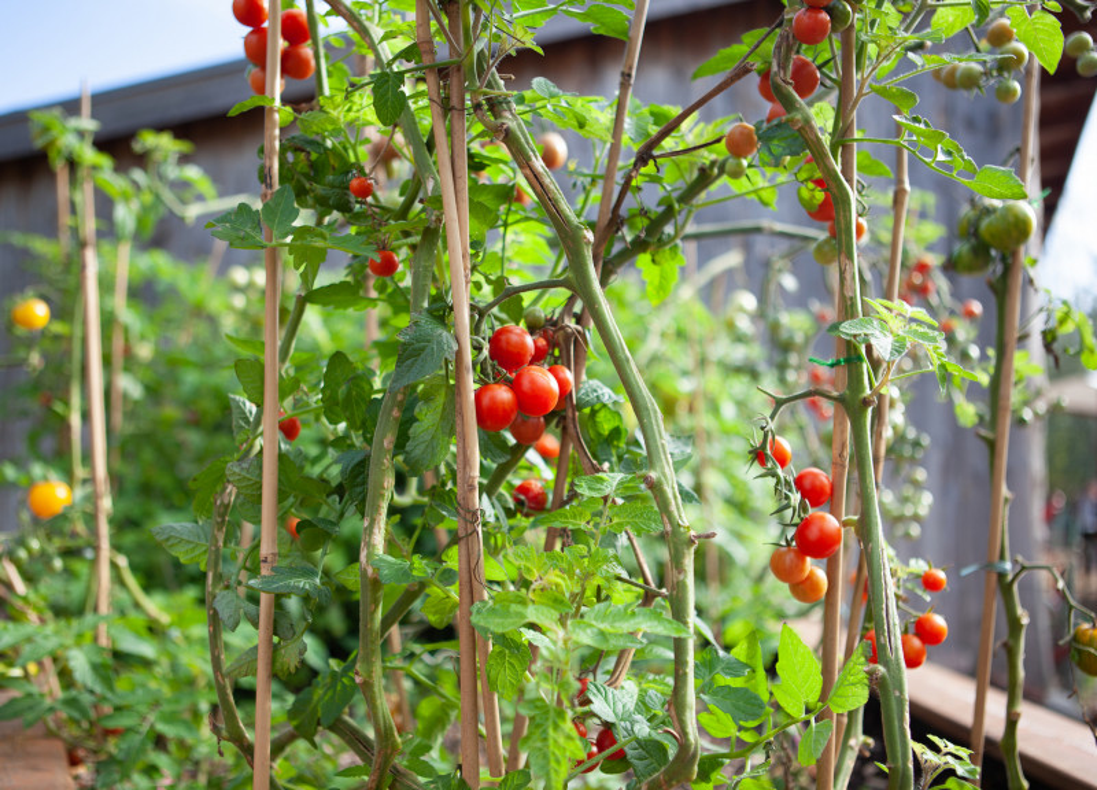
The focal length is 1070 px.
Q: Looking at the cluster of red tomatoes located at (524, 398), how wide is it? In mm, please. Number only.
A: 60
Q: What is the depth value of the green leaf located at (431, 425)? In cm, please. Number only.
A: 69.7
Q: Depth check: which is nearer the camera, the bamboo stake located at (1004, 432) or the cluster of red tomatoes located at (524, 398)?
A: cluster of red tomatoes
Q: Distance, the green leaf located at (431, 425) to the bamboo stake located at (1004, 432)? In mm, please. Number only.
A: 514
